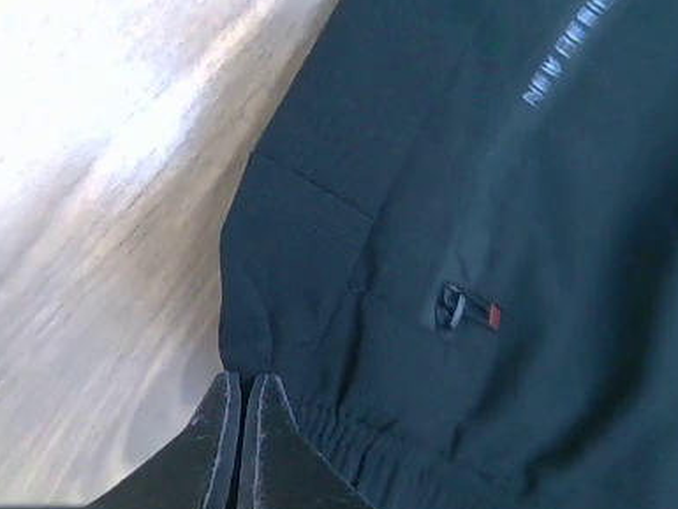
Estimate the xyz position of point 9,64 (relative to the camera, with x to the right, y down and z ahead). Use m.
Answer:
(-0.082, -0.048, 0.169)

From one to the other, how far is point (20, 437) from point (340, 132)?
126 mm

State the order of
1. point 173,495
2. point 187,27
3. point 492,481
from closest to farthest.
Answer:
point 173,495 < point 187,27 < point 492,481

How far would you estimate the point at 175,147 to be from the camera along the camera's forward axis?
0.179 metres

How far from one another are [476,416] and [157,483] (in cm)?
13.4

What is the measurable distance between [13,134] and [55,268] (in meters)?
0.036

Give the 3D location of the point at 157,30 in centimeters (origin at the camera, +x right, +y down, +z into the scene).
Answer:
(-4.5, -5.6, 17.2)

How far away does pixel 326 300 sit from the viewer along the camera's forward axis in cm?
18.8

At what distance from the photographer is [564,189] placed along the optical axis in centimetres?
19.2

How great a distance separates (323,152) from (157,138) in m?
0.043

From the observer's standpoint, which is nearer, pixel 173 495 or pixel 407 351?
pixel 173 495

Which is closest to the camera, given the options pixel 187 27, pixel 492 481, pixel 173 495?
pixel 173 495

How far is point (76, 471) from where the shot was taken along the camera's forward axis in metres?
0.195

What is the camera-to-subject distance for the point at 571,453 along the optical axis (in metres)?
0.204

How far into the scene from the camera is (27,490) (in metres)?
0.194

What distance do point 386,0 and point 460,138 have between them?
0.039 m

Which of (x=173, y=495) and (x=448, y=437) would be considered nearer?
(x=173, y=495)

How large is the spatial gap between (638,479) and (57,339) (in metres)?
0.173

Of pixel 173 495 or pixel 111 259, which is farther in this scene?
pixel 111 259

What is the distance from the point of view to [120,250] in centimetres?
18.3

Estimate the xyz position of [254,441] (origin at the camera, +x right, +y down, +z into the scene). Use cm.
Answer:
(-1.3, 2.8, 10.2)

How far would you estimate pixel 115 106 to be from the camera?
0.573 feet

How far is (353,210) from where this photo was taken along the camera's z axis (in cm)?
18.3
